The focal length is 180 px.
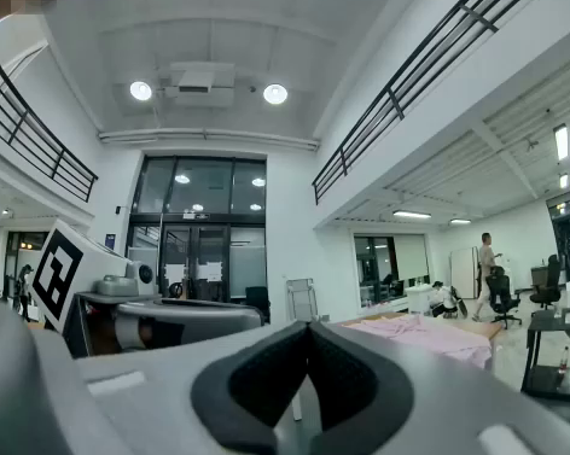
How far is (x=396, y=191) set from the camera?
3035 mm

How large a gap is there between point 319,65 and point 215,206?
417.6 cm

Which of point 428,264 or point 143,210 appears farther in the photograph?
point 428,264

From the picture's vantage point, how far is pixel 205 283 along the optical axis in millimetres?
4050

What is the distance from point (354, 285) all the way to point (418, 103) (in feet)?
13.809

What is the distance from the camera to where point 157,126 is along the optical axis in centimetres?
408.1

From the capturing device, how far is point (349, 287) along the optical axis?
14.454 ft

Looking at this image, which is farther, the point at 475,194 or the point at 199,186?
the point at 199,186

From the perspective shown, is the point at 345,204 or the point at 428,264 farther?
the point at 428,264

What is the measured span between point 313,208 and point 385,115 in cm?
293.6

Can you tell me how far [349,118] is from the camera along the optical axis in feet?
10.922

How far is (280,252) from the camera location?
432.6 cm

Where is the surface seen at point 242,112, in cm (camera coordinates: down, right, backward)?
(-324.1, -127.9, -471.4)

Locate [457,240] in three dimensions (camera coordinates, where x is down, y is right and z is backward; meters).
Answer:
(0.445, 6.139, -4.846)

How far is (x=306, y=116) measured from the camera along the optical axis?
487.4cm

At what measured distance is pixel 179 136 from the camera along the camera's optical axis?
13.928 feet

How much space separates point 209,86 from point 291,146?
2.581 metres

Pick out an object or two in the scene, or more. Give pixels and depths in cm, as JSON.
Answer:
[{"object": "shirt", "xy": [429, 333], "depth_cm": 70.4}]
